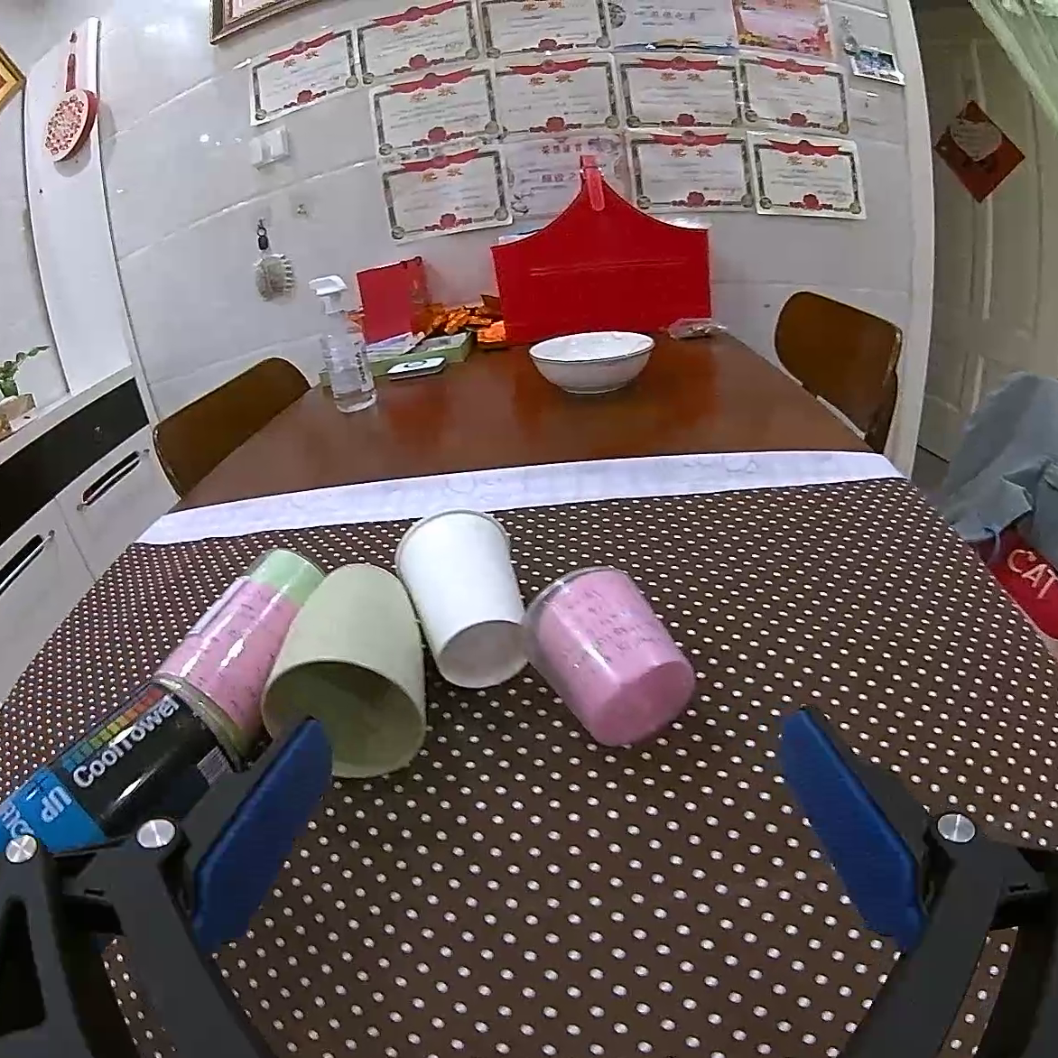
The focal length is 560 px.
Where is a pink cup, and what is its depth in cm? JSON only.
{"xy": [600, 645], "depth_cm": 24.5}
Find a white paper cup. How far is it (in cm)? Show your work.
Location: (455, 568)
Opposite edges: (439, 514), (496, 684)
Size in pixels = sqrt((496 - 439)**2 + (684 - 514)**2) = 179 px
Real size ~ 10.4 cm
Depth = focal length * real size / size in pixels = 560 * 10.4 / 179 = 32.5 cm
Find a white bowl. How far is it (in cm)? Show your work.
Location: (586, 364)
Opposite edges: (534, 362), (646, 362)
Size in pixels = 646 - 534 = 112 px
Real size ~ 14.4 cm
Depth = focal length * real size / size in pixels = 560 * 14.4 / 112 = 72.0 cm
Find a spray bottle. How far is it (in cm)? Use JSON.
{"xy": [345, 352], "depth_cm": 75.7}
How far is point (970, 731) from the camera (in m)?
0.222
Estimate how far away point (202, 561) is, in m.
0.461
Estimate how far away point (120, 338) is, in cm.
113.0
